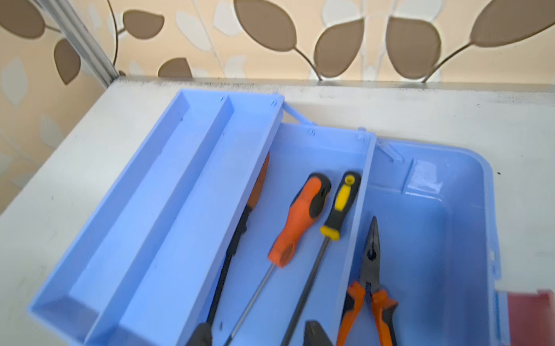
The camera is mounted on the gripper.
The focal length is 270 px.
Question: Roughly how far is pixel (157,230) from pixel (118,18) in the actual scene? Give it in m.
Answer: 0.500 metres

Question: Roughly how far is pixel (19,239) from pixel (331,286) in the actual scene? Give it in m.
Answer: 0.459 metres

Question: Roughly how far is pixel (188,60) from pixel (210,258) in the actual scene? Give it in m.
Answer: 0.460 metres

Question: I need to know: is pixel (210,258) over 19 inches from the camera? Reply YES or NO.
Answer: NO

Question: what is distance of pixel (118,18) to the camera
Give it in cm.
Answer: 51.4 centimetres

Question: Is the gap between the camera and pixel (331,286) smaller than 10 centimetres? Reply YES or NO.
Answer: NO

